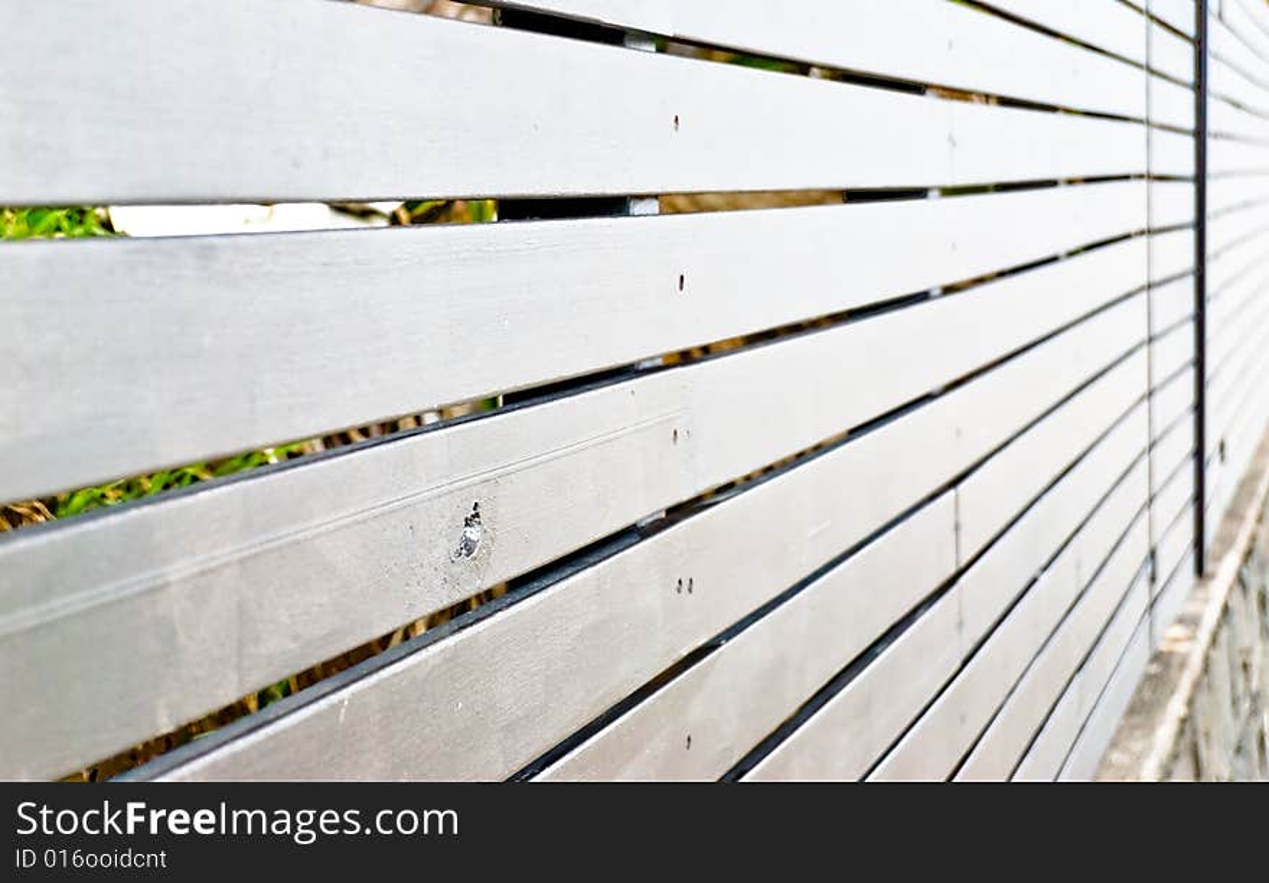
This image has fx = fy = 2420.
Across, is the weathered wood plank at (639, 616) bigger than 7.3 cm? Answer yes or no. Yes.
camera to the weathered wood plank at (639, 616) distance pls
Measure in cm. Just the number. 275
